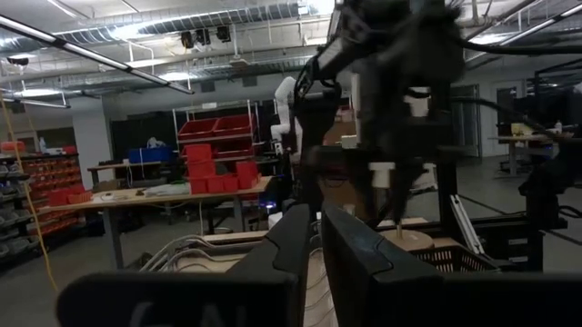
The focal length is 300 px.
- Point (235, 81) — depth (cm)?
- Approx. 472.0 cm
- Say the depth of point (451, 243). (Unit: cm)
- Approx. 70.9 cm
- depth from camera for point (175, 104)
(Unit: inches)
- Approx. 183.8 in
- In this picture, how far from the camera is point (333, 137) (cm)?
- Approx. 237.5 cm
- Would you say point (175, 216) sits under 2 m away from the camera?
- Nope
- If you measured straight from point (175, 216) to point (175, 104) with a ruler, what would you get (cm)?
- Approx. 194.7 cm
